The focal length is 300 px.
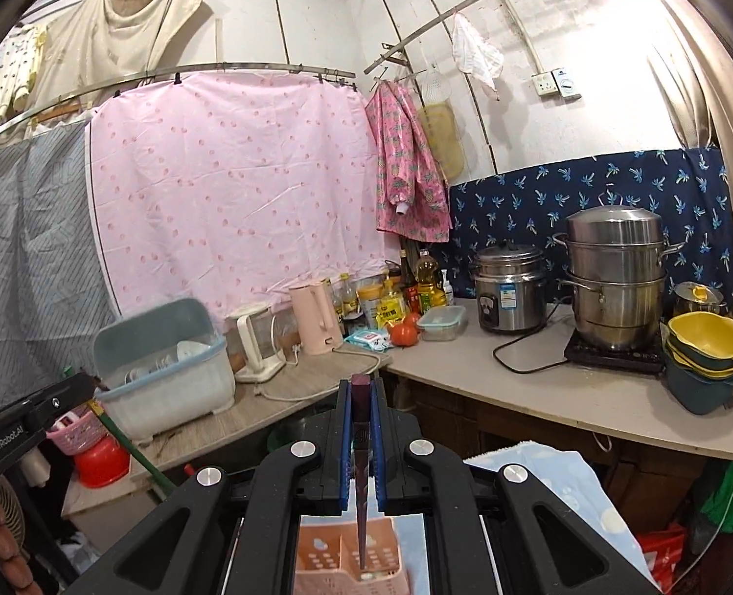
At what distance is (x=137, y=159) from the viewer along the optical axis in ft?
2.304

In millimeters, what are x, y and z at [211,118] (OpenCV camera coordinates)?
(-548, -656, 849)

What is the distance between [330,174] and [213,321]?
773 millimetres

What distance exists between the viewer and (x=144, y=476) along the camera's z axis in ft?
1.529

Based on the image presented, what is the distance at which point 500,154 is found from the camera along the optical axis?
107.7 centimetres

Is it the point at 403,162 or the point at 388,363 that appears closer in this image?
the point at 388,363

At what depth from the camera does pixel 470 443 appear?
2.823ft

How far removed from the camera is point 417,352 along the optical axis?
93.7 cm

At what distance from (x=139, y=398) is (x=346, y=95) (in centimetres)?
146.6

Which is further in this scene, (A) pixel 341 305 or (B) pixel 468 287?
(B) pixel 468 287

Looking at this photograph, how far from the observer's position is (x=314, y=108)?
1.128 meters

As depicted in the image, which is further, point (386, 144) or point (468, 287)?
point (468, 287)

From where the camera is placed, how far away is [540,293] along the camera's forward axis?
848 millimetres

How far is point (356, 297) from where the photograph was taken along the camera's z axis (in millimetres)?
1243

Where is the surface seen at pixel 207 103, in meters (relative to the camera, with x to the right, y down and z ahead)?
(-0.568, -0.716, 0.827)

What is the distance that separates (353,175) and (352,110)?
345 mm

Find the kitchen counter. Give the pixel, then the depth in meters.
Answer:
(530, 392), 0.583 meters

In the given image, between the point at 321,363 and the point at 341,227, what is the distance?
0.598m
